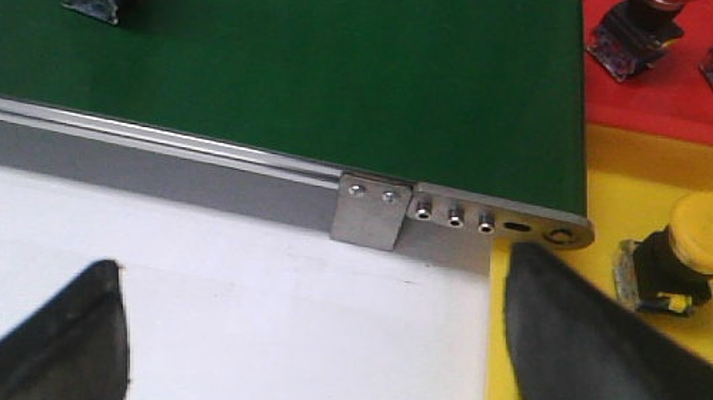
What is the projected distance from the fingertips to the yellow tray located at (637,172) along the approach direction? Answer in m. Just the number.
0.256
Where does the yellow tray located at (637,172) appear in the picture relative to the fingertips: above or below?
above
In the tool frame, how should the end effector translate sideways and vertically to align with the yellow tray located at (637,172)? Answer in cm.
18.2 right, then 9.7 down
